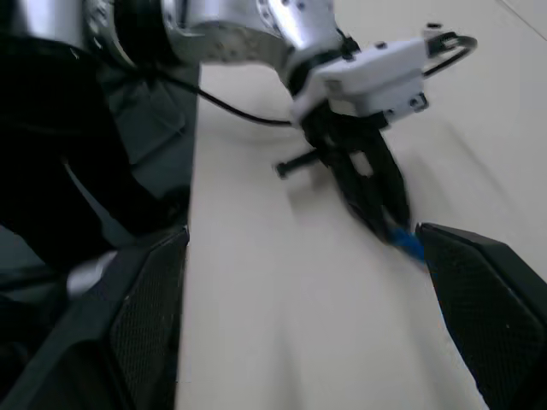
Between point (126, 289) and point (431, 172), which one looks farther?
point (431, 172)

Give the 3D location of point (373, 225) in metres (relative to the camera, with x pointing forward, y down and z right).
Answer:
(0.240, 0.015, 0.076)

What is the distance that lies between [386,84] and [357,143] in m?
0.046

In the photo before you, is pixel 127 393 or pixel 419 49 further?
pixel 419 49

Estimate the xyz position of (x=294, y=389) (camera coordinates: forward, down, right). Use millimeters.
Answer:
(195, 107, 16)

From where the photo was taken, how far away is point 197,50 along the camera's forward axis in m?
0.265

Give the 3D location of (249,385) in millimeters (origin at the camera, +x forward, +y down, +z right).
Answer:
(200, 108, -10)

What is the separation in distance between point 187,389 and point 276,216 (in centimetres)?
13.4

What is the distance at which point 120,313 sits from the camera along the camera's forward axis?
6.0cm

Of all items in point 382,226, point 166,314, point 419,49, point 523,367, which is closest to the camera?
point 523,367

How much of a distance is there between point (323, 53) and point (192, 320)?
206 millimetres

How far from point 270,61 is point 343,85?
9.8cm

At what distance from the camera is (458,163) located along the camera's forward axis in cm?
27.4

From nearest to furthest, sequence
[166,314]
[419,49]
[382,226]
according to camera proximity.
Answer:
[166,314] → [419,49] → [382,226]

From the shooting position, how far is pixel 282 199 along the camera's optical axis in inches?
10.93

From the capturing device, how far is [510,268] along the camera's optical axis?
0.225ft

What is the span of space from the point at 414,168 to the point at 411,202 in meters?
0.035

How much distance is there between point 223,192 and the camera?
293mm

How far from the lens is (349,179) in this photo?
0.237 metres

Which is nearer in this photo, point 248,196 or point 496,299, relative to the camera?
point 496,299

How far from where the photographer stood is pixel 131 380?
2.47 inches

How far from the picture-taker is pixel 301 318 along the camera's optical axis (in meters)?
0.218
